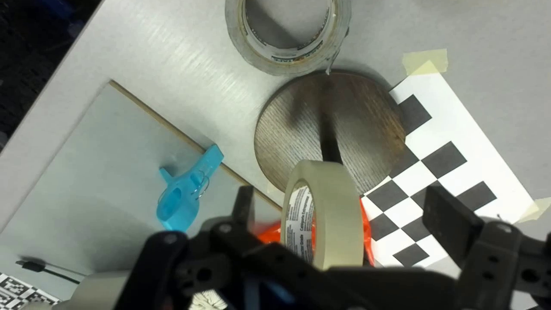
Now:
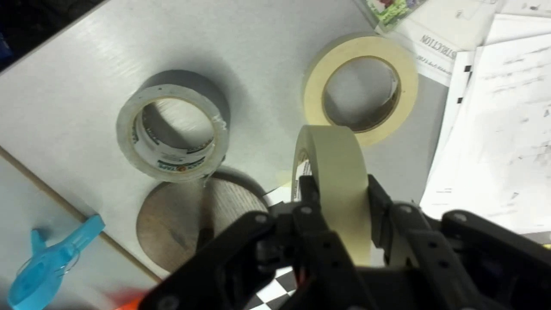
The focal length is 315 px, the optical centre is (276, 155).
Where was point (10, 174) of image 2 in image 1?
[131, 111]
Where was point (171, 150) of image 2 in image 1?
[279, 50]
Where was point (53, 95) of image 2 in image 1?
[155, 12]
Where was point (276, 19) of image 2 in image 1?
out of view
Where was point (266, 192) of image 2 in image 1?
[392, 86]
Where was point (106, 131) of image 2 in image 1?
[210, 43]
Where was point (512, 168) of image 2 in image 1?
out of view
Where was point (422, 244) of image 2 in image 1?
on the gripper
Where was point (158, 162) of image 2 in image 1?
[272, 57]
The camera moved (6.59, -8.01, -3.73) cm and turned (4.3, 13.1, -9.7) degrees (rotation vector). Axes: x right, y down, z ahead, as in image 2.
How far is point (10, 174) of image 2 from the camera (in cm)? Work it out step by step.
Match in image 1: (131, 111)
Lens distortion: small
Without the rotation = (131, 111) rotated by (-4.3, -13.1, 9.7) degrees = (44, 97)
Parallax in y = 97 − 174 = -77 px
Pixels from centre = 97 − 155 = -58 px
Depth = (focal length × move down − pixels from centre × move ahead) / parallax = (315 × (-8.01) − (-58) × (-3.73)) / (-77) = (-2523.15 − 216.34) / (-77) = -2739.49 / (-77) = 35.6 cm
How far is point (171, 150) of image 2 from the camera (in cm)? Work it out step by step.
Match in image 1: (279, 50)
Lens distortion: small
Without the rotation = (279, 50) rotated by (-4.3, -13.1, 9.7) degrees = (223, 70)
Parallax in y = 70 − 150 = -80 px
Pixels from centre = 70 − 155 = -85 px
Depth = (focal length × move down − pixels from centre × move ahead) / parallax = (315 × (-8.01) − (-85) × (-3.73)) / (-80) = (-2523.15 − 317.05) / (-80) = -2840.2 / (-80) = 35.5 cm
